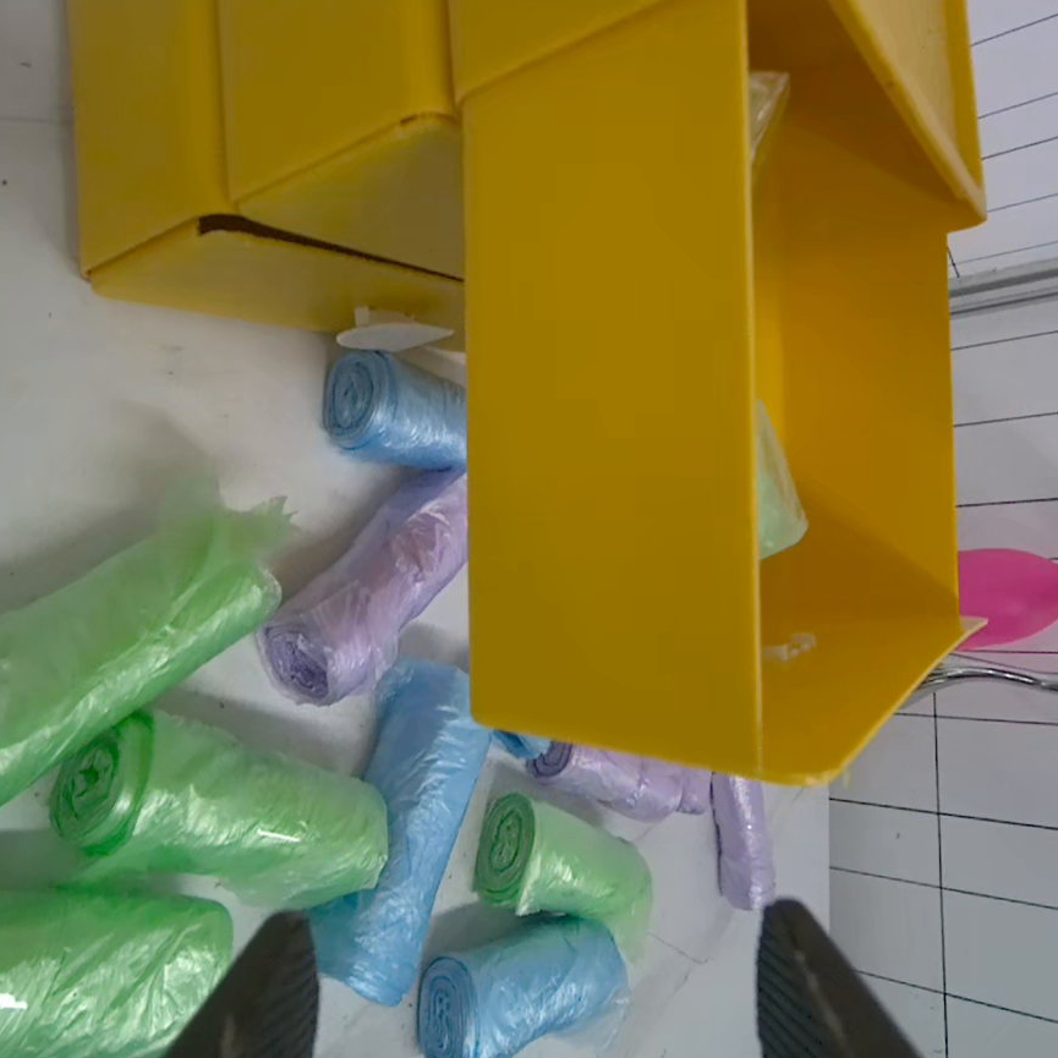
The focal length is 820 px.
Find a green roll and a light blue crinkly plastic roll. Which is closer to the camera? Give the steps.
Green roll: pixel (173, 800), depth ≈ 22.4 cm
Light blue crinkly plastic roll: pixel (522, 990), depth ≈ 34.4 cm
Comparison: 22.4 < 34.4
Closer: green roll
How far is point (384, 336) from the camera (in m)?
0.301
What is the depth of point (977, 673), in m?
0.675
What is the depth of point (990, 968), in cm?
70.8
